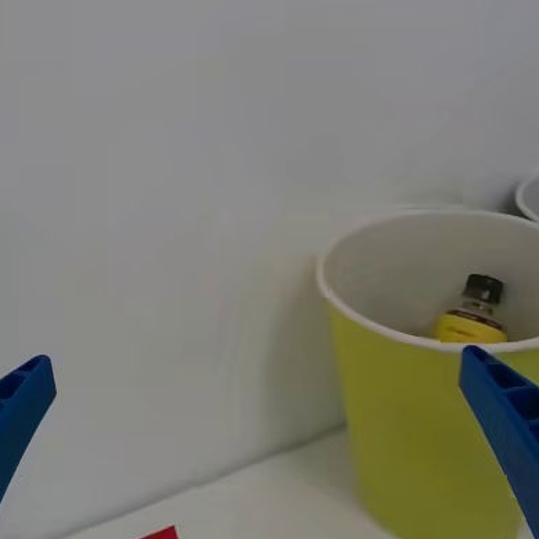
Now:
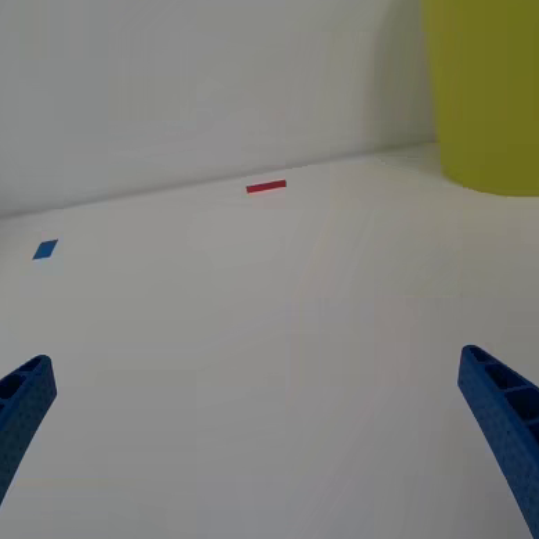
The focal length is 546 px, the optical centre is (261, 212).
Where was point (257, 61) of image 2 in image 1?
[133, 392]
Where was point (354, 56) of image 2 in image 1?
[252, 365]
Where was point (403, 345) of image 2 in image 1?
out of view
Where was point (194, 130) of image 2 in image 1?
[51, 480]
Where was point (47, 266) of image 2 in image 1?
out of view
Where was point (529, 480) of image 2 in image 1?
on the gripper
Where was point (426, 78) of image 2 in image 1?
[333, 371]
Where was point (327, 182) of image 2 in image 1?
[234, 526]
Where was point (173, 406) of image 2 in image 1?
out of view
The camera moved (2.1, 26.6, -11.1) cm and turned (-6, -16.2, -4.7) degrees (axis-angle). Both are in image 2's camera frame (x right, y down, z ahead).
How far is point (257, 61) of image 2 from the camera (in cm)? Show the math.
Match in image 1: (133, 392)
Lens distortion: small
Corrected for the turn = (133, 392) rotated by (6, 16.2, 4.7) degrees = (280, 322)
Parallax in y = 322 - 61 = 261 px
Pixels from centre = 322 - 212 = 110 px
Depth = (focal length × move down - pixels from centre × move ahead) / parallax = (546 × 26.6 - 110 × (-11.1)) / 261 = (14523.6 - (-1221)) / 261 = 15744.6 / 261 = 60.3 cm
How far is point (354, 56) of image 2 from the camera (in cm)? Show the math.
Match in image 1: (252, 365)
Lens distortion: small
Corrected for the turn = (252, 365) rotated by (6, 16.2, 4.7) degrees = (398, 314)
Parallax in y = 314 - 56 = 258 px
Pixels from centre = 314 - 212 = 102 px
Depth = (focal length × move down - pixels from centre × move ahead) / parallax = (546 × 26.6 - 102 × (-11.1)) / 258 = (14523.6 - (-1132.2)) / 258 = 15655.8 / 258 = 60.7 cm
